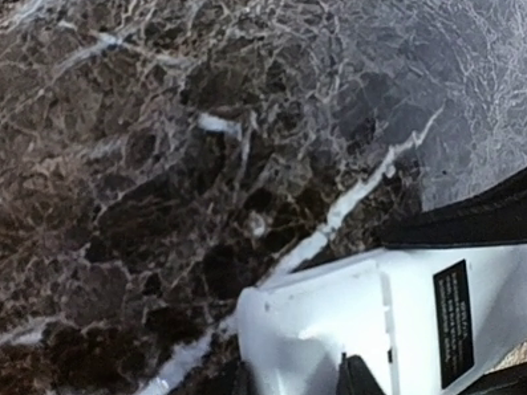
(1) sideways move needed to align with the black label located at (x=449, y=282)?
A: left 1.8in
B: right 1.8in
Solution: B
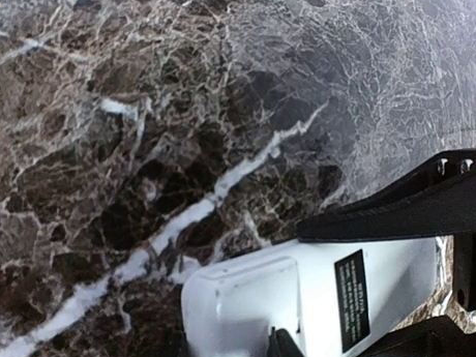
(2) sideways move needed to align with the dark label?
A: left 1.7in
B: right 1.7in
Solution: B
